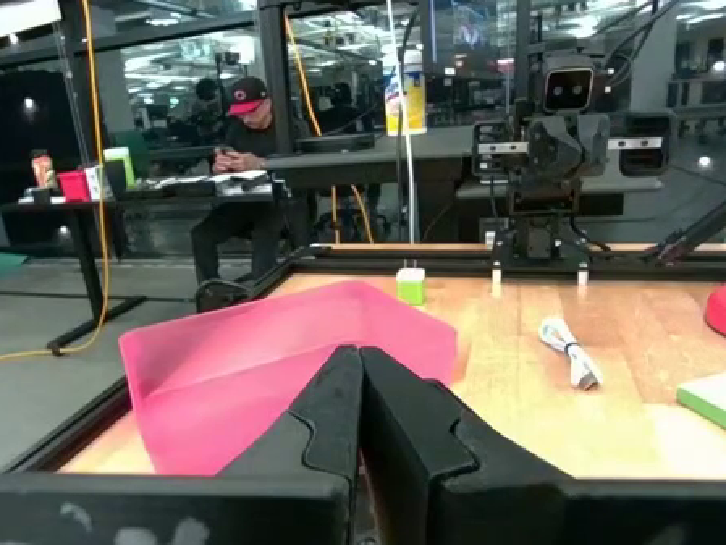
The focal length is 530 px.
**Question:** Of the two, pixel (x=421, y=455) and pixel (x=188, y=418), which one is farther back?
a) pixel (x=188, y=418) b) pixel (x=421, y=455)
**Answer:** a

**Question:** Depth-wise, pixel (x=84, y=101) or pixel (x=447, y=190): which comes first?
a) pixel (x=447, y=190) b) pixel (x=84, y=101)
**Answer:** a

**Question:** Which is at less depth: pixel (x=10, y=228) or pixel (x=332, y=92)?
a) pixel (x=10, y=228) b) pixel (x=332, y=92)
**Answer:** b

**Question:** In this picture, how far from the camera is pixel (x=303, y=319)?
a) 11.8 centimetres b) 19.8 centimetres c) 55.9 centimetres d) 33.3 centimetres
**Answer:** c

